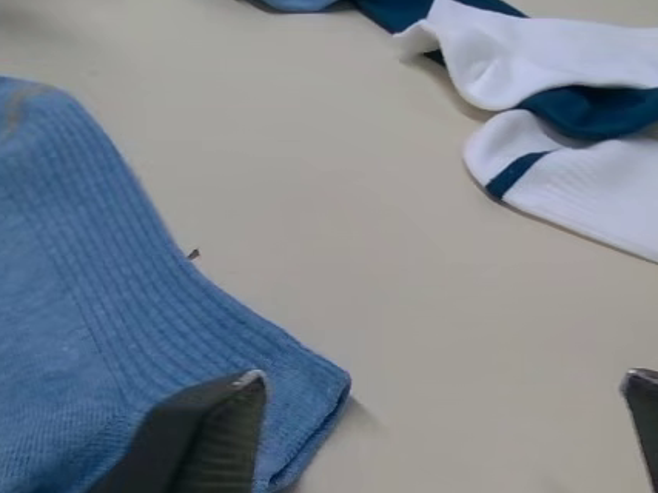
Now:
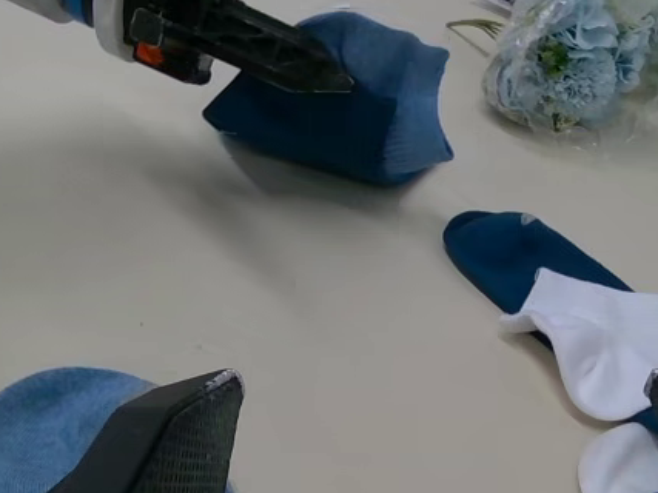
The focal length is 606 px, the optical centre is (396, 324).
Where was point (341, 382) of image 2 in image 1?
[236, 94]
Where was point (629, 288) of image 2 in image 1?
[526, 16]
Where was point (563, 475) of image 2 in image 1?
[449, 153]
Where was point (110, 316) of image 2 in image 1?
[1, 52]
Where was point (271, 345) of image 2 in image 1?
[167, 69]
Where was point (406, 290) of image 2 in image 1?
[304, 27]
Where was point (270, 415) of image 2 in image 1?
[165, 117]
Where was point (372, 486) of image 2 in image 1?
[264, 163]
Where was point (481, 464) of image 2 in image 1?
[371, 147]
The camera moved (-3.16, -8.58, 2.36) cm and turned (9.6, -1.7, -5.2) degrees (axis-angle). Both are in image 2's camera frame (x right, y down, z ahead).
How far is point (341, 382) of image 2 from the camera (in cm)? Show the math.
In image 1: (236, 94)
Lens distortion: small
Without the rotation = (236, 94) rotated by (-9.6, 1.7, 5.2) degrees = (278, 193)
Disparity in y = 193 - 382 = -189 px
Pixels from centre = 193 - 324 = -131 px
Depth = (focal length * move down - pixels from centre * move ahead) / disparity = (606 * (-8.58) - (-131) * 2.36) / (-189) = (-5199.48 - (-309.16)) / (-189) = -4890.32 / (-189) = 25.9 cm
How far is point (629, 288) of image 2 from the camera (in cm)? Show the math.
In image 1: (526, 16)
Lens distortion: small
Without the rotation = (526, 16) rotated by (-9.6, 1.7, 5.2) degrees = (557, 146)
Disparity in y = 146 - 288 = -142 px
Pixels from centre = 146 - 324 = -178 px
Depth = (focal length * move down - pixels from centre * move ahead) / disparity = (606 * (-8.58) - (-178) * 2.36) / (-142) = (-5199.48 - (-420.08)) / (-142) = -4779.4 / (-142) = 33.7 cm
